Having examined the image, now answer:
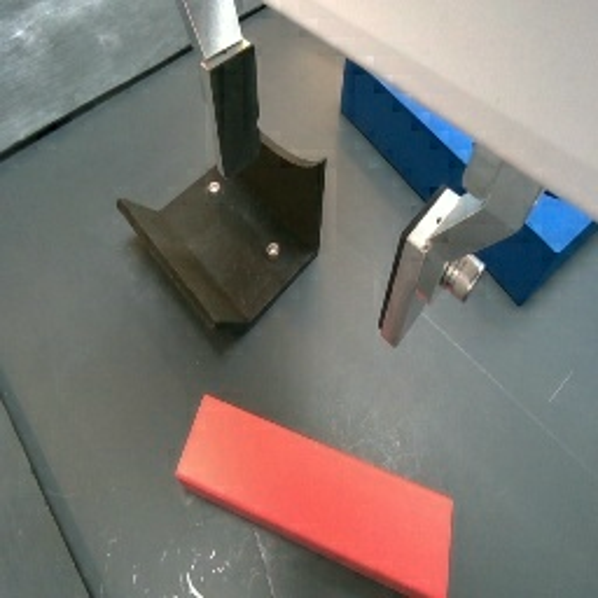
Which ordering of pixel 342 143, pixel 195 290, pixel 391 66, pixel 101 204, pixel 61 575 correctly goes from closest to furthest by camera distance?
pixel 391 66, pixel 61 575, pixel 195 290, pixel 101 204, pixel 342 143

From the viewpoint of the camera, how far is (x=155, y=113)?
1.264ft

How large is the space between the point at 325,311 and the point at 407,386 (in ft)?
0.24

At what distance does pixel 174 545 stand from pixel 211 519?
0.92 inches

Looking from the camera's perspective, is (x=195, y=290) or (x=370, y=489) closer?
(x=370, y=489)

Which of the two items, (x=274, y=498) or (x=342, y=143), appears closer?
(x=274, y=498)

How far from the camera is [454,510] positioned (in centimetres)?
22.2

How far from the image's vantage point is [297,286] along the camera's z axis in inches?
11.48

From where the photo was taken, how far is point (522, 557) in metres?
0.21

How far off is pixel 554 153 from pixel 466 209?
0.137ft

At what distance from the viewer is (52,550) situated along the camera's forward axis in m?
0.20

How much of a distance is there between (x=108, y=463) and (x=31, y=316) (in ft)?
0.39

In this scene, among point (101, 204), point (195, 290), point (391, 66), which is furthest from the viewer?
point (101, 204)

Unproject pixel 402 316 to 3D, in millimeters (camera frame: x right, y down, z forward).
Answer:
(40, 5, 131)

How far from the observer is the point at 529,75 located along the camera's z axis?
57mm

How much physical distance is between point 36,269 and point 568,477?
407 millimetres

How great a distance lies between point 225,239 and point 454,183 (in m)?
0.19

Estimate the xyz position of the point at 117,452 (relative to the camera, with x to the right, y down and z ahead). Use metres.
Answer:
(-0.113, 0.075, 0.236)

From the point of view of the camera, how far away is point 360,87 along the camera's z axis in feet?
1.15

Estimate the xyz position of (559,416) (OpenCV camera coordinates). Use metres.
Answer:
(0.183, 0.061, 0.247)

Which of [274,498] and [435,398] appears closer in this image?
[274,498]

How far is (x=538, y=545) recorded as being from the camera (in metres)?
0.21

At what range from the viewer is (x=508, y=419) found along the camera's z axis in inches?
9.67
